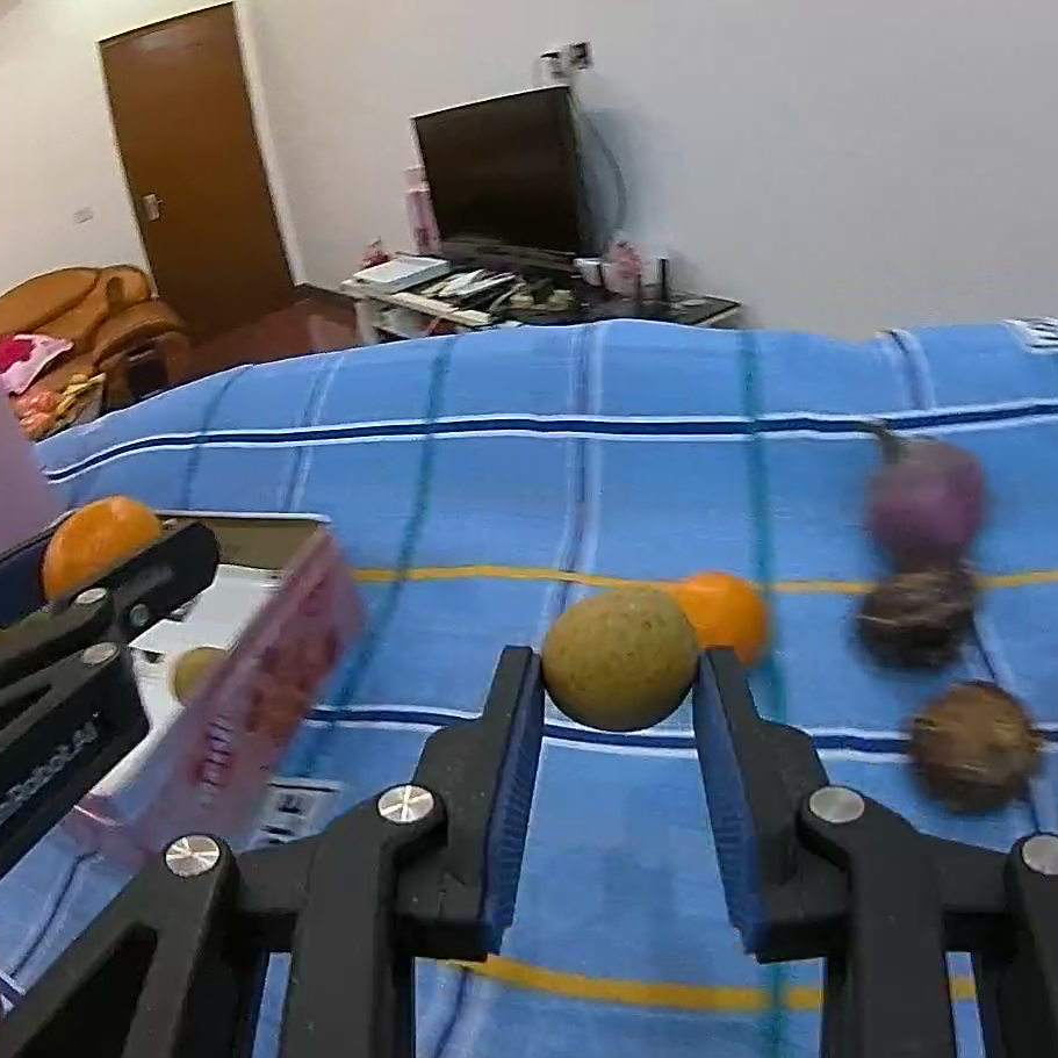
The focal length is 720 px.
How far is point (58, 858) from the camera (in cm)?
17.7
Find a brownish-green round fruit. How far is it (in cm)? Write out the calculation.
Position in the image: (619, 656)
Opposite edges: (607, 593), (635, 729)
Span in the image = √((635 − 607)² + (729 − 593)²) = 139 px
Physical span ≈ 2.4 cm
Distance = focal length × physical span / span in the image = 720 × 2.4 / 139 = 12.4 cm
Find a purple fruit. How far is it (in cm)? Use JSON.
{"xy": [929, 488], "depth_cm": 24.7}
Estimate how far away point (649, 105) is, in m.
1.516
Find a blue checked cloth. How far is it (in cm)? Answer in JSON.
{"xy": [535, 1055], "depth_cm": 13.1}
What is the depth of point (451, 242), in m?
2.184
